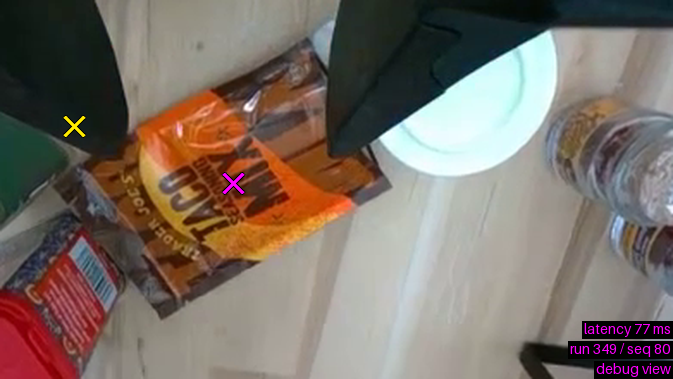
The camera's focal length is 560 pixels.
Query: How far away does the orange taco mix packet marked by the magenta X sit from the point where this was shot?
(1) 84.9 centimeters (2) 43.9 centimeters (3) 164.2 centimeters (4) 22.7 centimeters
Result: (4) 22.7 centimeters
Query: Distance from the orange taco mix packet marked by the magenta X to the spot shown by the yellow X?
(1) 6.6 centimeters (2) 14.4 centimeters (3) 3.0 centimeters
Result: (2) 14.4 centimeters
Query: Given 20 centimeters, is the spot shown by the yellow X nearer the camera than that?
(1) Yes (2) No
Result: (1) Yes
